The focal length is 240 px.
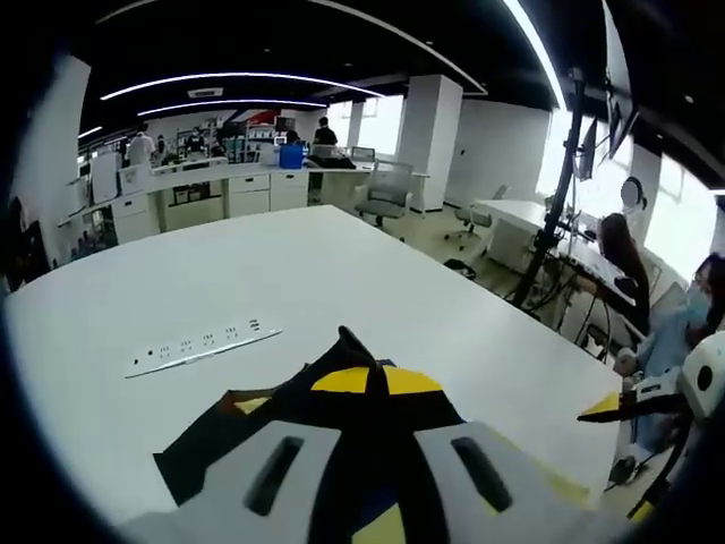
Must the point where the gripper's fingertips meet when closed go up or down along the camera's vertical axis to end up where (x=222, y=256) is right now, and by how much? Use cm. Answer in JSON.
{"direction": "up", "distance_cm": 7.6}

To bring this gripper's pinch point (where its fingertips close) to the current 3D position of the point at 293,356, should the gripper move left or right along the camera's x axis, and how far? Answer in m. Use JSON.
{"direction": "left", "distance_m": 0.109}

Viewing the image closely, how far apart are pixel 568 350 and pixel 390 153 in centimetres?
569.9

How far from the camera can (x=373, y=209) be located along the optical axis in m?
2.38

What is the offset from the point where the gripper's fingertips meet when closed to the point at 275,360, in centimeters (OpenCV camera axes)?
(-13.3, 8.0, 17.1)

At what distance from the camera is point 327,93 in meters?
5.50

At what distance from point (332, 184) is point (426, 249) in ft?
5.47

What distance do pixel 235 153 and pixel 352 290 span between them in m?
5.57

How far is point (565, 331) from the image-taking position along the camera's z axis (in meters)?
1.45

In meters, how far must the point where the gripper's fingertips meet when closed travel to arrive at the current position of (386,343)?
0.24

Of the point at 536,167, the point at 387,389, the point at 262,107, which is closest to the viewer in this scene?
the point at 387,389

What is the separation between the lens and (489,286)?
2163 mm

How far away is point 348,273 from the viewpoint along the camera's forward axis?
1.733 feet

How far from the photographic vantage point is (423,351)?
1.146 ft

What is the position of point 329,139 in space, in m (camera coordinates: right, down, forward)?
(-0.844, -2.416, 4.060)

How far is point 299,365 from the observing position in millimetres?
296

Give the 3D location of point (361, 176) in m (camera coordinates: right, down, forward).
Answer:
(-0.144, -1.140, 2.867)

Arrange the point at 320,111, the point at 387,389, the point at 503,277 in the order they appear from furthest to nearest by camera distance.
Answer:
the point at 320,111 → the point at 503,277 → the point at 387,389

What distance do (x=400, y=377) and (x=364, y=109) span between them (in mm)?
6956

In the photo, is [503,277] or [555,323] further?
[503,277]

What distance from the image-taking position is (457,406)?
0.863 ft

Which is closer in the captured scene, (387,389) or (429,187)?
(387,389)

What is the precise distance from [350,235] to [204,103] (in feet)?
22.27

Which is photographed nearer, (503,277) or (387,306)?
(387,306)

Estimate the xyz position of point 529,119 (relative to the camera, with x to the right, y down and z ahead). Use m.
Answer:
(2.949, -2.780, 3.157)

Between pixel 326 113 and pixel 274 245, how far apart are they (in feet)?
23.50

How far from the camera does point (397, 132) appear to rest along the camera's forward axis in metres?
4.99
